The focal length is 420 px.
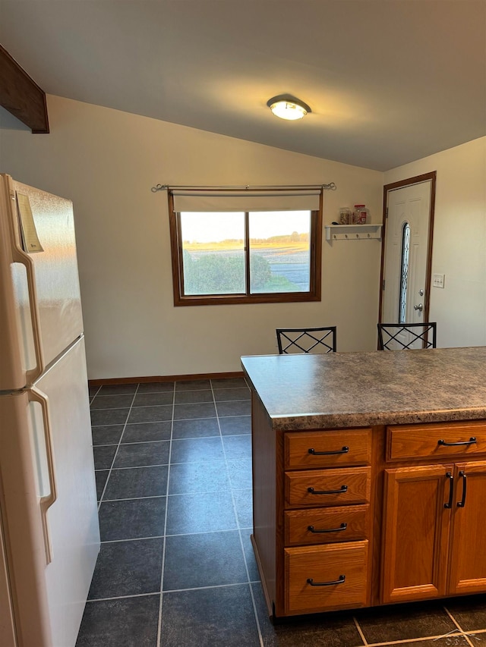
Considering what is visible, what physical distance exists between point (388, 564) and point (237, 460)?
146 centimetres

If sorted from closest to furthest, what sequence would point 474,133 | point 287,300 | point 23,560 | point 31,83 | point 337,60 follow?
point 23,560
point 337,60
point 474,133
point 31,83
point 287,300

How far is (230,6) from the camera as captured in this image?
2004 mm

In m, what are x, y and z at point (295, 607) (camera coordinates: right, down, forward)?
(0.19, 1.04, 1.54)

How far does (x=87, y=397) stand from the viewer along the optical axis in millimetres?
1938

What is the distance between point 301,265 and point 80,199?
94.8 inches

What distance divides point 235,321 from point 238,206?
4.04 feet

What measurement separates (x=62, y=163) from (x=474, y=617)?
456 cm

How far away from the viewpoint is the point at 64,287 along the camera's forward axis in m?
1.54

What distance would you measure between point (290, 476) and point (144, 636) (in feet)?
2.84

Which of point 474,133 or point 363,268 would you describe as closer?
point 474,133

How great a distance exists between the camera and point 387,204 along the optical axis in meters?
4.52

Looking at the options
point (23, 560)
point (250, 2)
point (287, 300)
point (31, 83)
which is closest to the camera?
point (23, 560)

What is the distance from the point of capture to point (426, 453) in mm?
1492

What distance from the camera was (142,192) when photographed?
14.1 ft

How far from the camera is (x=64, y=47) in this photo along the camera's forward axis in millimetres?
2910

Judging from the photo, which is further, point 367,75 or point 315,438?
point 367,75

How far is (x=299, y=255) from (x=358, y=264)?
2.20 feet

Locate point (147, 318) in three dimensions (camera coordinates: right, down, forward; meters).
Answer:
(-1.02, -0.05, 4.53)

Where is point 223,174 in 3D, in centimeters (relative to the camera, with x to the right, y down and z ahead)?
(-20, -153, 436)

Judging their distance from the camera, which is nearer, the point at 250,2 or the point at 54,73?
the point at 250,2

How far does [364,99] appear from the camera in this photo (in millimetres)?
2816

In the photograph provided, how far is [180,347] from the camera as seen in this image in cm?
464
